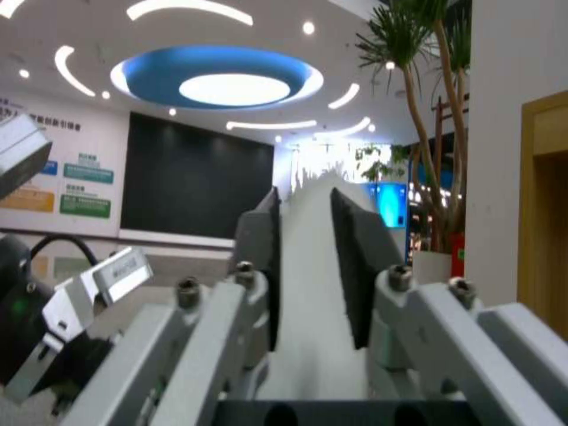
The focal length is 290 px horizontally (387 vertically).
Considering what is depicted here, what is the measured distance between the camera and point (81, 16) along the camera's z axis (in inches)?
153.48

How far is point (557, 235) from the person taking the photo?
65.6 centimetres

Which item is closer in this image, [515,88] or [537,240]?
[537,240]

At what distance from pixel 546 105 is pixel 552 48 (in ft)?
2.433

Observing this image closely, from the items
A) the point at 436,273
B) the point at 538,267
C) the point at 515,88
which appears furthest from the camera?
the point at 436,273

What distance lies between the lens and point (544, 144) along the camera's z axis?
626 millimetres

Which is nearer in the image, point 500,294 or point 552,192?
point 552,192

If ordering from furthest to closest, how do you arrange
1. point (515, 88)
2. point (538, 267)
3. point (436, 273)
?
1. point (436, 273)
2. point (515, 88)
3. point (538, 267)

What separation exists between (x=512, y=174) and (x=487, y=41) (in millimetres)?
500

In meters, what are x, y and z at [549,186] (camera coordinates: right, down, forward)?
(0.608, -0.046, 0.645)

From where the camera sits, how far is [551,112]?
613mm

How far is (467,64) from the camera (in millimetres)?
1973

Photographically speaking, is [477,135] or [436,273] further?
[436,273]

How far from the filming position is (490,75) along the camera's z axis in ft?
4.295

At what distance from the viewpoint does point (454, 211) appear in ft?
5.849

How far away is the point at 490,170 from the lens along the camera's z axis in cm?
128.8

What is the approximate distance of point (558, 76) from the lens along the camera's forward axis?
1082 millimetres

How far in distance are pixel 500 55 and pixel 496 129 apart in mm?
250

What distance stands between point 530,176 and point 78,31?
17.605ft

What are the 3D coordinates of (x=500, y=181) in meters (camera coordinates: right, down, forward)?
(0.961, -0.106, 1.248)

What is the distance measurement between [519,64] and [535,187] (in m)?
0.853

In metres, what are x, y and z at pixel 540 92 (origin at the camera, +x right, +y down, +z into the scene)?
(1.009, -0.357, 1.107)

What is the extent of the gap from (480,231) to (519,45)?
62.0cm
